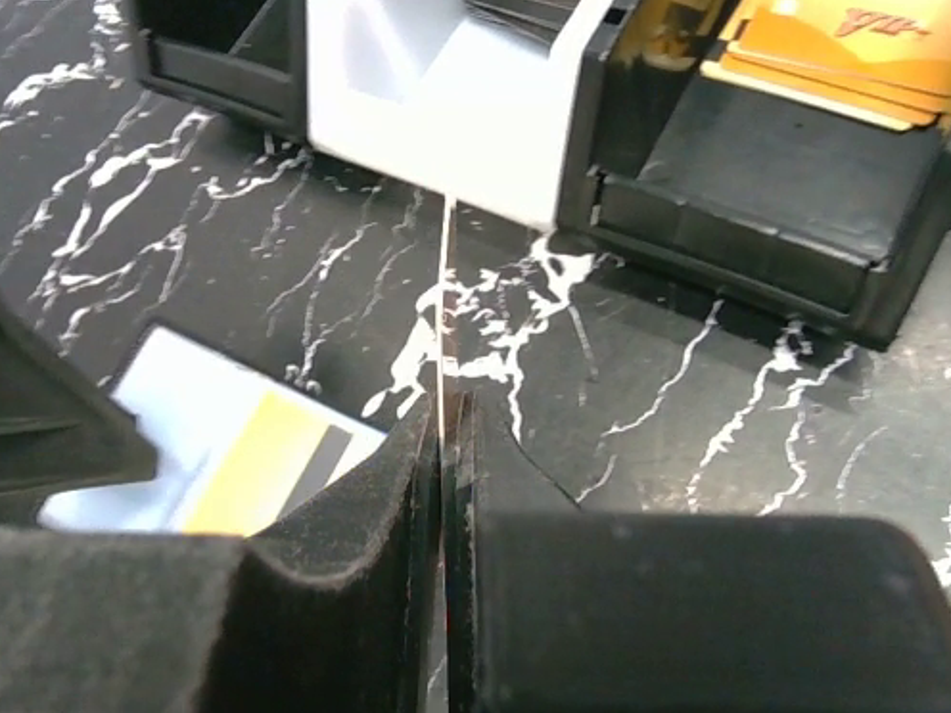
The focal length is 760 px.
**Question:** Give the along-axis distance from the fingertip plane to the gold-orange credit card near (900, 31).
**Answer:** 19.2 cm

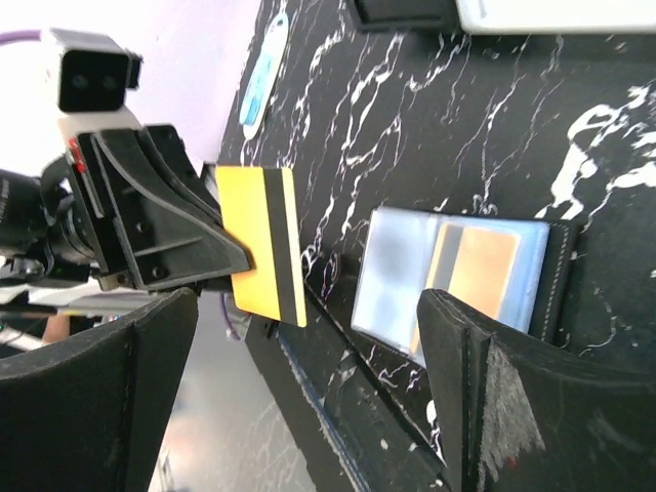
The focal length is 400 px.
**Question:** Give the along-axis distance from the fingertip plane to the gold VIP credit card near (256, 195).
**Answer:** 7.0 cm

